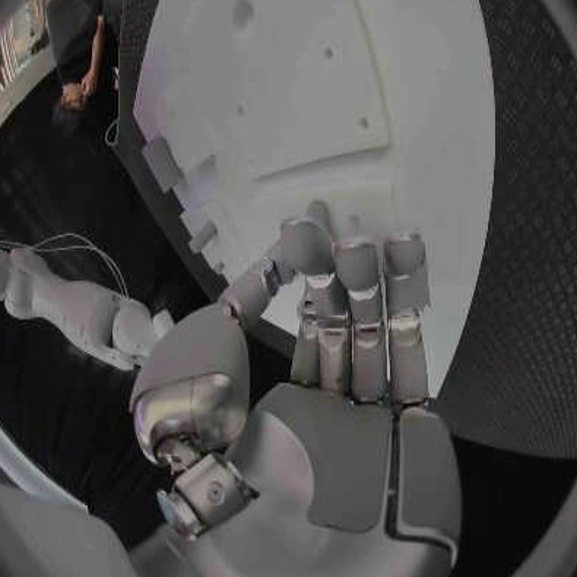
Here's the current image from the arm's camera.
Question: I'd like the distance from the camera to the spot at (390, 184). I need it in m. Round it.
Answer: 0.09

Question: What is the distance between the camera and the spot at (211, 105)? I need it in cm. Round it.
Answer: 12

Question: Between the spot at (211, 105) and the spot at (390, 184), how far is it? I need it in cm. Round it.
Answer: 14

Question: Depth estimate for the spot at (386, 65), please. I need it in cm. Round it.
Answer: 6

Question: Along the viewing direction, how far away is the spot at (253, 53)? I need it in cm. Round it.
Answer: 8

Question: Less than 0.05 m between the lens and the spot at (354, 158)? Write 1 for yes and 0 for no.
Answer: 0

